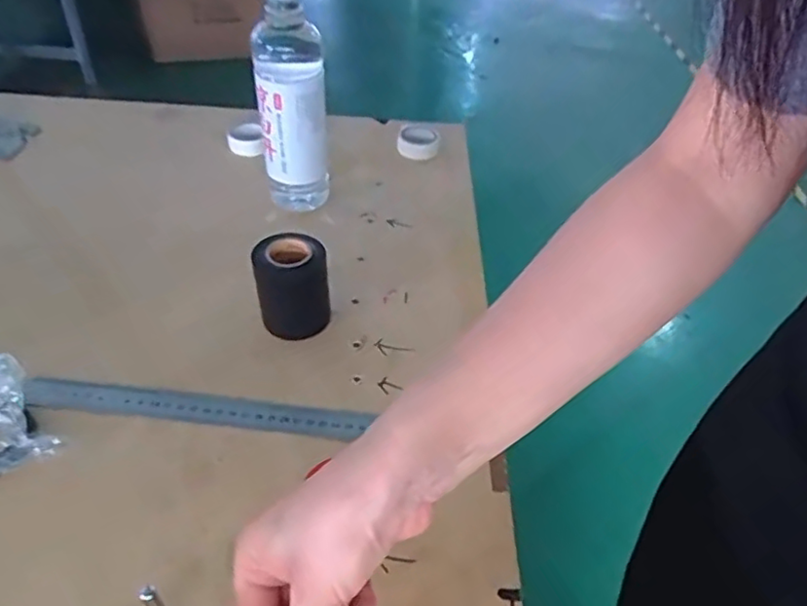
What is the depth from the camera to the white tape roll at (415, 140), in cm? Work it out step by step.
Edge pixels: (396, 142), (440, 142)
Real span parallel to the image plane ≈ 5.5 cm
Span in pixels = 440 - 396 = 44 px
Focal length ≈ 630 px
Distance = focal length · real span / span in pixels = 630 · 5.5 / 44 = 78.8 cm
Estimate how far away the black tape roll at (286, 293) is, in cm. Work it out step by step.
Edge pixels: (290, 232), (290, 341)
Real span parallel to the image plane ≈ 9.4 cm
Span in pixels = 341 - 232 = 109 px
Distance = focal length · real span / span in pixels = 630 · 9.4 / 109 = 54.3 cm
